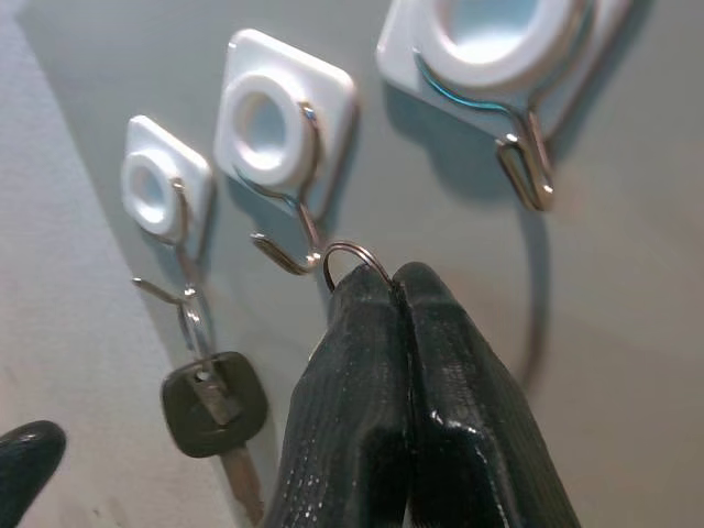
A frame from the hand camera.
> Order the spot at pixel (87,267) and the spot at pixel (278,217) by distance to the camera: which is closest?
The spot at pixel (278,217)
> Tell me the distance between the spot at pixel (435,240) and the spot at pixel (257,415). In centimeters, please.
~8.6 cm
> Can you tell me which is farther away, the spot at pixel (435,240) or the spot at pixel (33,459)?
The spot at pixel (33,459)
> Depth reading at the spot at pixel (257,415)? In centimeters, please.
~14.6 cm
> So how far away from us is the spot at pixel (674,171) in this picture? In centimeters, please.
~7.6 cm
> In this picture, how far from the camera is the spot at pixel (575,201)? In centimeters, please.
~8.6 cm
